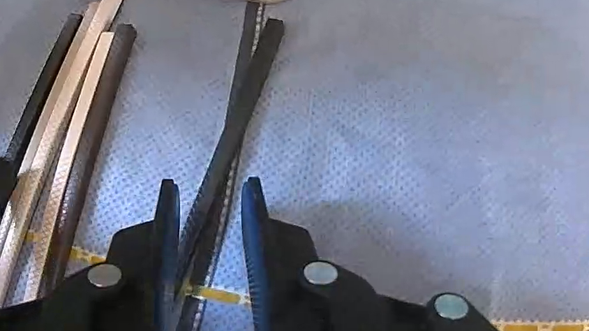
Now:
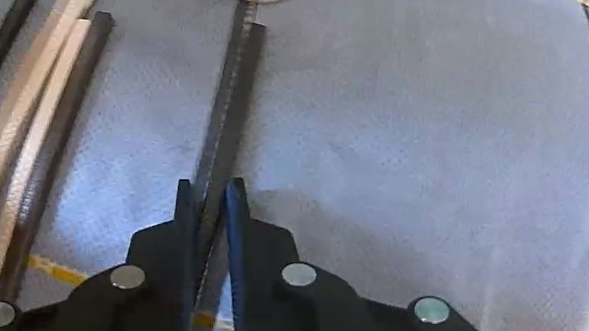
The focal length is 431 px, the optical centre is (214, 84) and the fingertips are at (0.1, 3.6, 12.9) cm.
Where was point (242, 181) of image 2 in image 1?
[259, 180]
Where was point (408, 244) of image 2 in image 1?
[417, 228]
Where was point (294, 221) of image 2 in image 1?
[311, 217]
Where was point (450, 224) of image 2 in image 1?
[458, 205]
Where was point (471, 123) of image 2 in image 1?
[475, 103]
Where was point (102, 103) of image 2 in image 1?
[130, 105]
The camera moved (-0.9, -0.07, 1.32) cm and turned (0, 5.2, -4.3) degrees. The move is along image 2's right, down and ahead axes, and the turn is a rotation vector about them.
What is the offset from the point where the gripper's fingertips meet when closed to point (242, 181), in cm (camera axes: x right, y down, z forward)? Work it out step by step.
Match in image 1: (259, 180)
Lens distortion: small
Without the rotation = (259, 180) rotated by (0, -5.2, 4.3) degrees = (212, 181)
Disparity in x = 212 − 242 = -30 px
Pixels from centre = 212 − 214 = -2 px
Depth = (focal length × move right − pixels from centre × move ahead) ÷ disparity = (431 × (-0.9) − (-2) × 1.32) ÷ (-30) = (-387.9 − (-2.64)) ÷ (-30) = -385.26 ÷ (-30) = 12.8 cm
Right of the camera = (x − centre x) × depth ÷ focal length = (242 − 214) × 12.8 ÷ 431 = 0.8 cm
Down from the camera = (y − centre y) × depth ÷ focal length = (181 − 84) × 12.8 ÷ 431 = 2.9 cm
From the fingertips = (right, down, depth) − fingertips = (0.8, 2.9, 12.8) − (0.1, 3.6, 12.9) = (0.7, -0.7, -0.1) cm
Is that point where the fingertips would close? yes
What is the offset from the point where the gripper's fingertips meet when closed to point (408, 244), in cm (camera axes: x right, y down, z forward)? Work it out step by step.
Match in image 1: (417, 228)
Lens distortion: large, but it has little effect on this depth
Without the rotation = (417, 228) rotated by (0, -5.2, 4.3) degrees = (360, 236)
Disparity in x = 360 − 408 = -48 px
Pixels from centre = 360 − 214 = 146 px
Depth = (focal length × move right − pixels from centre × move ahead) ÷ disparity = (431 × (-0.9) − 146 × 1.32) ÷ (-48) = (-387.9 − 192.72) ÷ (-48) = -580.62 ÷ (-48) = 12.1 cm
Right of the camera ≈ 6.2 cm
Down from the camera ≈ 5.1 cm
From the fingertips = (right, down, depth) − fingertips = (6.2, 5.1, 12.1) − (0.1, 3.6, 12.9) = (6.1, 1.5, -0.8) cm
Is that point where the fingertips would close? no
